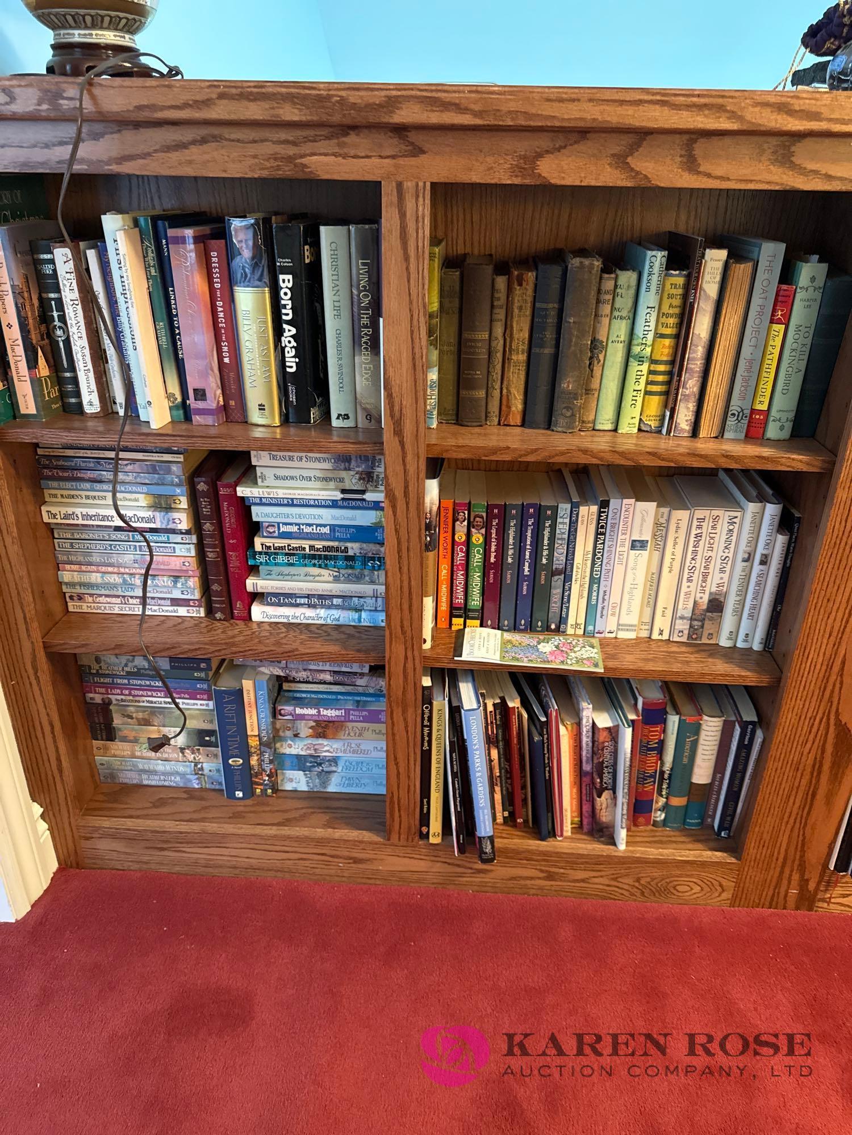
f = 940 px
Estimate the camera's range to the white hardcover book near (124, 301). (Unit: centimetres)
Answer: Estimated at 108.0 centimetres.
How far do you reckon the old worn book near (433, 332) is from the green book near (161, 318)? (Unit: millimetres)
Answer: About 318 millimetres apart.
